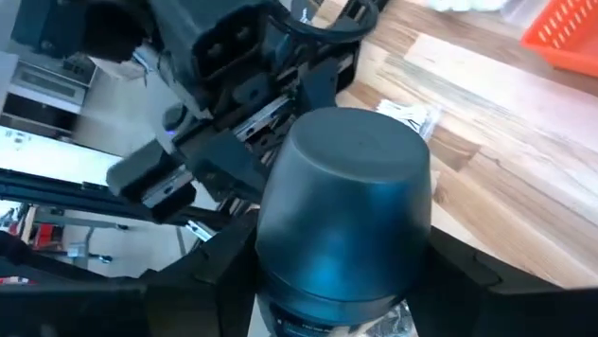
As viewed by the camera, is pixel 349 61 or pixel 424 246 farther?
pixel 349 61

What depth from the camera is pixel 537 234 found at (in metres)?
0.297

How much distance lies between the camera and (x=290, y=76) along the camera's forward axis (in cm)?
19.4

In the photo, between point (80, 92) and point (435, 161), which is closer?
point (435, 161)

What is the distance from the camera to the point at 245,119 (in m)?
0.195

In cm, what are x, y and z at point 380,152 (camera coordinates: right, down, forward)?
(2.0, -0.4, 7.5)

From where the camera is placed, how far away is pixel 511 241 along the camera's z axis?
1.016ft

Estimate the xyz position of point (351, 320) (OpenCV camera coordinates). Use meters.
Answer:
(0.013, 0.038, 0.076)

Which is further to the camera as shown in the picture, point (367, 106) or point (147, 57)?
point (367, 106)

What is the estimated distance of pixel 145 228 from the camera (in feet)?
10.501

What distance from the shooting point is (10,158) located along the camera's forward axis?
9.843ft

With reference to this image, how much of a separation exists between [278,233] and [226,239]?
14 mm

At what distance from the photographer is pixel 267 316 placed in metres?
0.089

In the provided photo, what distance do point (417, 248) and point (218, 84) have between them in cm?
13.8

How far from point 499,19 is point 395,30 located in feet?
0.500

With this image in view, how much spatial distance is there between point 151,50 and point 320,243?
0.564ft

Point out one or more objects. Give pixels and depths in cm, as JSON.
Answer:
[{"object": "dark grey oval toiletry", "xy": [345, 196], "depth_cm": 6.7}]

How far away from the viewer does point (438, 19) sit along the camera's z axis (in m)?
0.440
